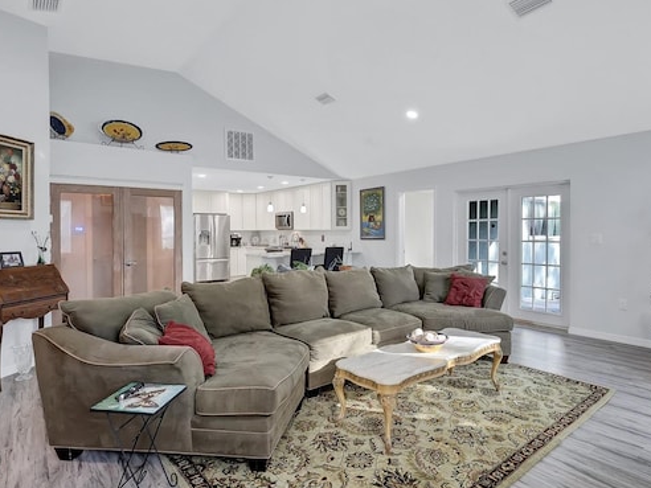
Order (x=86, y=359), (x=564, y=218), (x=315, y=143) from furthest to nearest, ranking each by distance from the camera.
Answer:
(x=315, y=143) → (x=564, y=218) → (x=86, y=359)

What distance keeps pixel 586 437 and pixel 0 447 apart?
361 centimetres

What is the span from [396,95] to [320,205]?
144 inches

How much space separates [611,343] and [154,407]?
4.78m

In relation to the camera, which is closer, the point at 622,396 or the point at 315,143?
the point at 622,396

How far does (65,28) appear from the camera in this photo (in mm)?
4454

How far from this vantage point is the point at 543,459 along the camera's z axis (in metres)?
2.27

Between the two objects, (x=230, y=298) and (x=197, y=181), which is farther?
(x=197, y=181)

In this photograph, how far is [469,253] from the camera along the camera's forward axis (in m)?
6.17

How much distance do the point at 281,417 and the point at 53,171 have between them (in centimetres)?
434

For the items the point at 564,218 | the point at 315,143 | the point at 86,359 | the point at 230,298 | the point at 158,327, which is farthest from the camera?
the point at 315,143

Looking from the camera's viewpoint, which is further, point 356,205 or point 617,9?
point 356,205

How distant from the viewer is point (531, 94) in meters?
4.20

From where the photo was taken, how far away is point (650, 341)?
4.21m

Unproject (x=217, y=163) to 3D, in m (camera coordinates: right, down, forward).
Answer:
(-1.71, -1.30, 6.60)

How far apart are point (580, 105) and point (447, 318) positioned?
8.84ft

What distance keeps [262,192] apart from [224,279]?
2800mm

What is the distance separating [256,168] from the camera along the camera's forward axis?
23.0 feet

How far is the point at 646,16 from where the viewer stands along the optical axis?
116 inches

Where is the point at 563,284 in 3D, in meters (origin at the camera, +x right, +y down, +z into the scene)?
(3.07, 0.53, 5.06)

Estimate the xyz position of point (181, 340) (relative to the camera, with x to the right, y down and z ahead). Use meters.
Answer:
(-0.85, 0.57, 2.49)

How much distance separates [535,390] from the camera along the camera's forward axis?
3.17 meters

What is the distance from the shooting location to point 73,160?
509 cm
